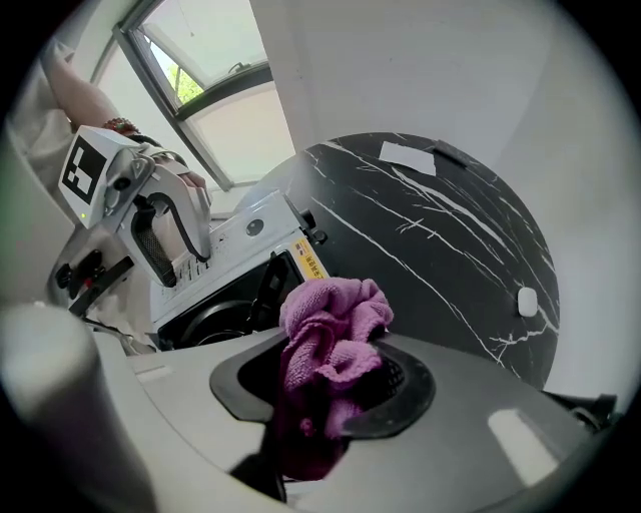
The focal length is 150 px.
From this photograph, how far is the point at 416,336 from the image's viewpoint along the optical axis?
0.165 metres

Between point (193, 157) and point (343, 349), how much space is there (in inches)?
62.39

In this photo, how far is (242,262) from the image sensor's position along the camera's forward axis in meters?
0.147

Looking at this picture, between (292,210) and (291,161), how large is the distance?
9.86 inches

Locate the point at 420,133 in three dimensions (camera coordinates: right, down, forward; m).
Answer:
(0.379, -0.467, 0.429)

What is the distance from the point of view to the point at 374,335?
81mm

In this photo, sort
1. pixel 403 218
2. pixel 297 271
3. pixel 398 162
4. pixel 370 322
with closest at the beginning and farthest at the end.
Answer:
pixel 370 322, pixel 297 271, pixel 403 218, pixel 398 162

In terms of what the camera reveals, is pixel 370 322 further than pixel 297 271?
No

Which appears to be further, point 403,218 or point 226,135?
point 226,135

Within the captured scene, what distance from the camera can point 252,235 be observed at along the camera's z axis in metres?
0.158

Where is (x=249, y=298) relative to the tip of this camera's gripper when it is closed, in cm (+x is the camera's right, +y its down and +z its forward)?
(-6.1, -1.2, 2.7)

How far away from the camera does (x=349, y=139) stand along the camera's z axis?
1.124 ft

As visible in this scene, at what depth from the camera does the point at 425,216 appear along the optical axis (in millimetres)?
227

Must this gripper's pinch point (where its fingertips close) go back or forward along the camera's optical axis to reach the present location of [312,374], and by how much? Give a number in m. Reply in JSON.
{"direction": "back", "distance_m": 0.038}

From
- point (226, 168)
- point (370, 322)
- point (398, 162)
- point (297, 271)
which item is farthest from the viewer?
point (226, 168)

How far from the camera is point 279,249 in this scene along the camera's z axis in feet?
0.483

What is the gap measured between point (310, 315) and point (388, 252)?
0.553 feet

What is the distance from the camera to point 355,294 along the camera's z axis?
0.101 m

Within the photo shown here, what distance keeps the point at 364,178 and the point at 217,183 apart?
4.990ft

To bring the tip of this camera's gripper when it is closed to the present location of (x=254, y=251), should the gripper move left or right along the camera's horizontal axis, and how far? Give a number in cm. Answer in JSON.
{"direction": "left", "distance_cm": 6.3}

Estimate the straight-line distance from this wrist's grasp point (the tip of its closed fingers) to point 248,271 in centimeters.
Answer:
8.4

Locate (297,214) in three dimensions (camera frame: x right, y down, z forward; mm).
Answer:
(-26, -44, 164)

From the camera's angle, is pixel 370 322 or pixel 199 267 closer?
pixel 370 322

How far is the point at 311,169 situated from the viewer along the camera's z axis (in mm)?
310

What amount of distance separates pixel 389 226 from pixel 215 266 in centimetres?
24.8

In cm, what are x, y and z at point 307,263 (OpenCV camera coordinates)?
(-1.3, 0.8, 13.8)

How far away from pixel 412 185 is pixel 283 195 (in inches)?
9.62
